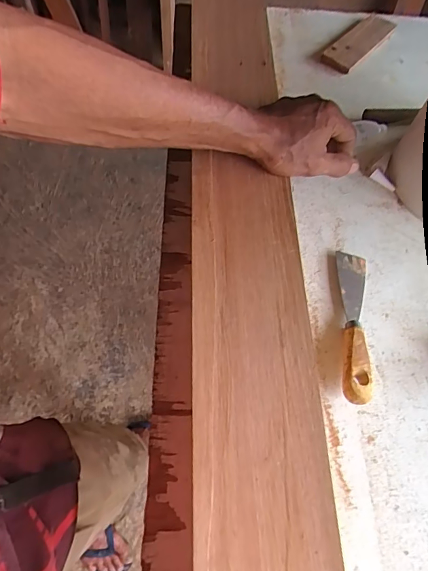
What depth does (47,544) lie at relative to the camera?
1.407ft

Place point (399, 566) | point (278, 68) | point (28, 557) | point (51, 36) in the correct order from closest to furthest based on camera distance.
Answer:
1. point (51, 36)
2. point (399, 566)
3. point (28, 557)
4. point (278, 68)

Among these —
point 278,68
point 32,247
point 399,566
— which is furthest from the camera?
point 32,247

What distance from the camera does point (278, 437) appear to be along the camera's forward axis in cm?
32.1

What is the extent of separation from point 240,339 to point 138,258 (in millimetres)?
1143

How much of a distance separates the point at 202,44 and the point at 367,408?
1.584 feet

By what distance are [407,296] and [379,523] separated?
22.7cm

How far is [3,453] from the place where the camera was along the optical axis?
0.41 m

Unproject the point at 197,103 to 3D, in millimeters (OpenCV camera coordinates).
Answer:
(-14, -156, 355)

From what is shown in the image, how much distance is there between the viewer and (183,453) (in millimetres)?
363

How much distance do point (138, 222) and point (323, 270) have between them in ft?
3.72

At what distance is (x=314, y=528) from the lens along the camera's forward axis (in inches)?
11.64

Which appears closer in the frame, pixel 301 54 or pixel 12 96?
pixel 12 96

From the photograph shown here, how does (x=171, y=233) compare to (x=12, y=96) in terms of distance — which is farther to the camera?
(x=171, y=233)

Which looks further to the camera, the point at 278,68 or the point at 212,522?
the point at 278,68

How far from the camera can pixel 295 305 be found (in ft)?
1.22

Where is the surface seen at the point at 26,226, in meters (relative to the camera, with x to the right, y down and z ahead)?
(-0.676, -0.211, 1.483)

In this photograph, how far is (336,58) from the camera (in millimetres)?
619

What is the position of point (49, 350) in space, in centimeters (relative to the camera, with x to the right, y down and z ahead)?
(-51.0, 20.2, 128.0)

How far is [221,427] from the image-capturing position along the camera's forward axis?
1.061ft

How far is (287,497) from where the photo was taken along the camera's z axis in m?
0.30

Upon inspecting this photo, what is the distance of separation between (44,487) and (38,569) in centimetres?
8.0

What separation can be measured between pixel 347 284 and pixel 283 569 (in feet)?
0.89
